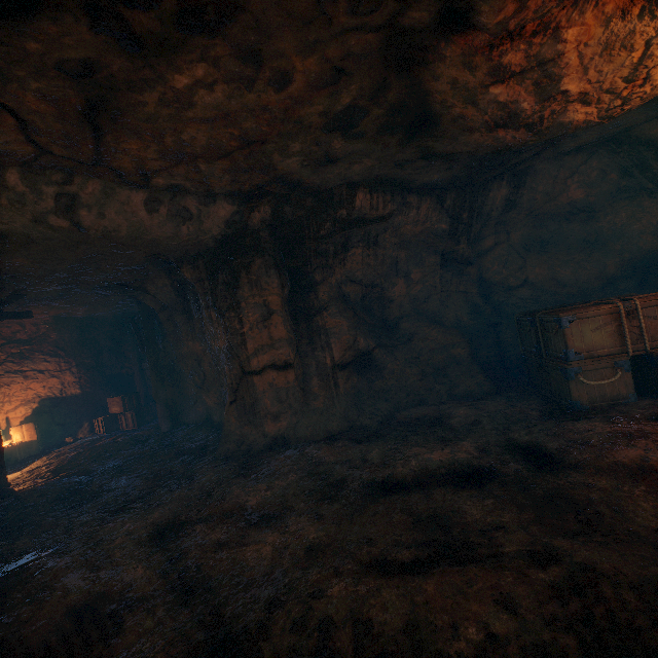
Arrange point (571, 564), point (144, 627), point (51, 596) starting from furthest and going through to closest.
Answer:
point (51, 596) > point (144, 627) > point (571, 564)

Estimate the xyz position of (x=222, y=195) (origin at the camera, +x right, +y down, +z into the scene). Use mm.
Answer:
(-2072, -2593, 6406)

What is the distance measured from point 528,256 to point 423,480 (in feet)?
25.3

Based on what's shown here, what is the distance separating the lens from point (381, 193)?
23.7ft

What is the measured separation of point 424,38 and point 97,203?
5.16 m

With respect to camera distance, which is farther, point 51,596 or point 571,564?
point 51,596

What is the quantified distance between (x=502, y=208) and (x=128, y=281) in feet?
32.3

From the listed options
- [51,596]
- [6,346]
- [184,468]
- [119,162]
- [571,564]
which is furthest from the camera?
[6,346]

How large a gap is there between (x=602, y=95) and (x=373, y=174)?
11.8 ft

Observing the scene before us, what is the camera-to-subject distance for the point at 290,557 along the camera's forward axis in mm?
3312

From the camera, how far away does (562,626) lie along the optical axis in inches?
78.7

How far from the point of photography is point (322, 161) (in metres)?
5.82

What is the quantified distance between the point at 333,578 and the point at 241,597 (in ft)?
2.78

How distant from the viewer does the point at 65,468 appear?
8.71 meters

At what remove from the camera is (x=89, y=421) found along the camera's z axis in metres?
12.3

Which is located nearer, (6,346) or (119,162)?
(119,162)

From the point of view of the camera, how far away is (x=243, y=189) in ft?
20.7

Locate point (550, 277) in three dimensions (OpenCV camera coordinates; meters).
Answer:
(6.04, -1.42, 8.97)

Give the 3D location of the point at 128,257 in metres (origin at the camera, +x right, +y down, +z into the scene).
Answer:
(-4.22, -1.50, 6.90)

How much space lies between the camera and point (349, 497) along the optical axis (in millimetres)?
4312

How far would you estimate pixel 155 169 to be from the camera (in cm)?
514

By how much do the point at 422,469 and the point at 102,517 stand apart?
15.8 ft

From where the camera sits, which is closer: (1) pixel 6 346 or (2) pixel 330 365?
(2) pixel 330 365
